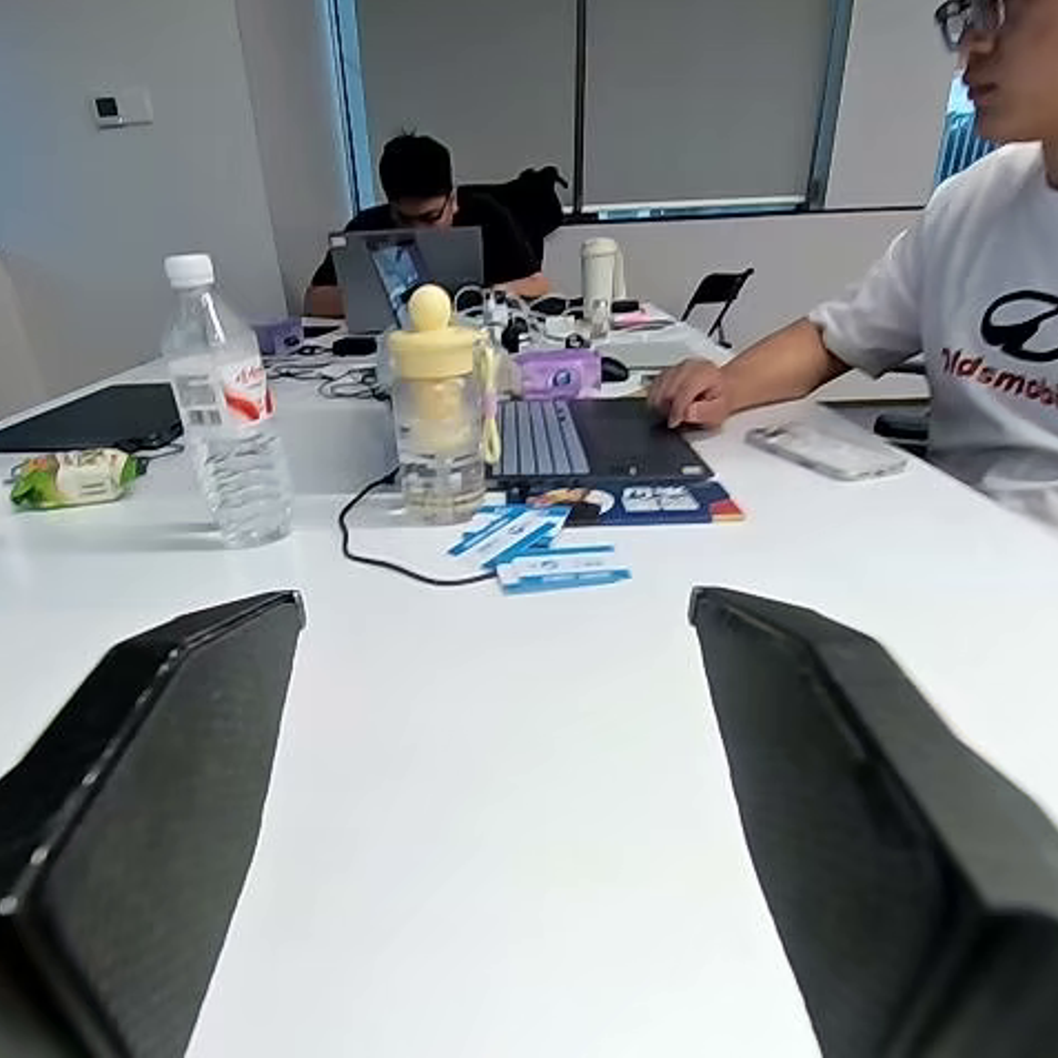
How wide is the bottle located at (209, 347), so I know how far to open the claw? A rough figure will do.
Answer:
I'd estimate 3in.
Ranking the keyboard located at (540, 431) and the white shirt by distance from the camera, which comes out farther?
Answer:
the keyboard
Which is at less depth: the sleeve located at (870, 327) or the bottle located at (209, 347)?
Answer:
the bottle
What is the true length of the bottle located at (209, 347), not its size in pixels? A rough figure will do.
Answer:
Around 9in long.
